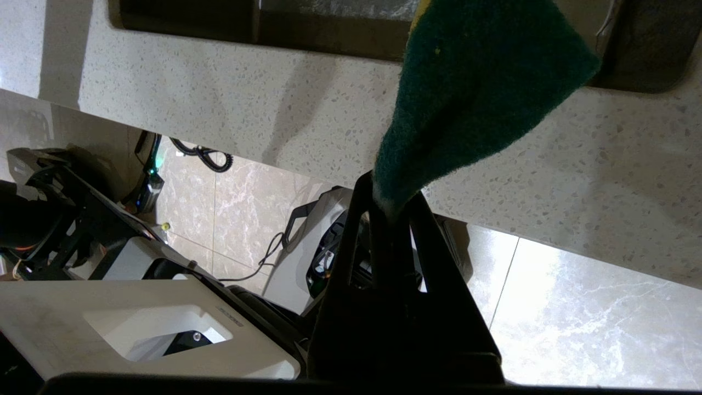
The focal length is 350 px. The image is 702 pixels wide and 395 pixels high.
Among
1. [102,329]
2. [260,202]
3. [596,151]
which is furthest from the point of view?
[260,202]

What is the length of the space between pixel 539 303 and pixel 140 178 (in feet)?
5.765

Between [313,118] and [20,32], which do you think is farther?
[20,32]

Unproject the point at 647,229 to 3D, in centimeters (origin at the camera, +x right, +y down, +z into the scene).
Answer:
(17.6, 1.8, 20.8)

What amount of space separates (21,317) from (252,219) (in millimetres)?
1252

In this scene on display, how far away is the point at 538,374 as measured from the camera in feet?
3.602

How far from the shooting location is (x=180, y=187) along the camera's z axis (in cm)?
161.6

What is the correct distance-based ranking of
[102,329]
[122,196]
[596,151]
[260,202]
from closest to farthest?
[596,151]
[102,329]
[260,202]
[122,196]

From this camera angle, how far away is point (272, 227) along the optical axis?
4.676ft

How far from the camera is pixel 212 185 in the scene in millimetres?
1529

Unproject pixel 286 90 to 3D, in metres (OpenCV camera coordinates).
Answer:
(-0.054, -0.090, 0.294)

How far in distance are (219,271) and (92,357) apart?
1.450 meters

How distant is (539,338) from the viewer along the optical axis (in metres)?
1.081

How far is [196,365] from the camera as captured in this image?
29.2cm

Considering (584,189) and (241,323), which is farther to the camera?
(241,323)

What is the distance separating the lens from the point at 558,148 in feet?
0.722

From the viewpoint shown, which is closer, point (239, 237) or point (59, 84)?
point (59, 84)

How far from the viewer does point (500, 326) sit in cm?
112.3

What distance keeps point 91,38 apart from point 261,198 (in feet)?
3.446

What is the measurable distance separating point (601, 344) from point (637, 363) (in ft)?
0.304

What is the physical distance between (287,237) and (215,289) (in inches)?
27.35

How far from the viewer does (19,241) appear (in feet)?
1.516

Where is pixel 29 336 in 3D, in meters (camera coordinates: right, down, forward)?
(-0.199, 0.085, 0.218)
